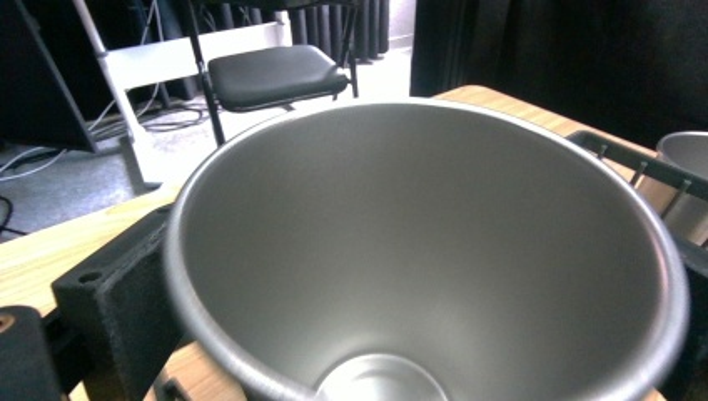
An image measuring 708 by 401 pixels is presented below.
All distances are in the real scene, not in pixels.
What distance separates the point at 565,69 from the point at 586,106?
14.1cm

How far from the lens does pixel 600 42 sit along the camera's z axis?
1077mm

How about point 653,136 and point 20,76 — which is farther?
point 20,76

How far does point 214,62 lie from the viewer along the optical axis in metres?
1.108

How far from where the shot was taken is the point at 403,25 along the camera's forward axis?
233.0 cm

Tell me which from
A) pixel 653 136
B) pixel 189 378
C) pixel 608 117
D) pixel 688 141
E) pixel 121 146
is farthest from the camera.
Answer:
pixel 121 146

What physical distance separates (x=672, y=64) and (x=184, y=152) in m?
1.670

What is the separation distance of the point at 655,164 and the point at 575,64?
1.207 m

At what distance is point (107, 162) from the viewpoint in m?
1.502

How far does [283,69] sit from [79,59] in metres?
1.065

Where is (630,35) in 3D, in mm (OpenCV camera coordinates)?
(774, -462, 1007)

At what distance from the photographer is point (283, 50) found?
1187 millimetres

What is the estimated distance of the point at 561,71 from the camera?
1.203m

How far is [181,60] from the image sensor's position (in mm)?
1496

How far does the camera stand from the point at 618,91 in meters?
1.078

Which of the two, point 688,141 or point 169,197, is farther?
point 169,197

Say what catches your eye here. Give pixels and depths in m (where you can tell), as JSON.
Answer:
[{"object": "basket", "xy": [642, 164], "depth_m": 0.182}, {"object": "cup", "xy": [418, 251]}]

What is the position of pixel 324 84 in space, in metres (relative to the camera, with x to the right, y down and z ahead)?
(-0.081, -0.322, 1.000)
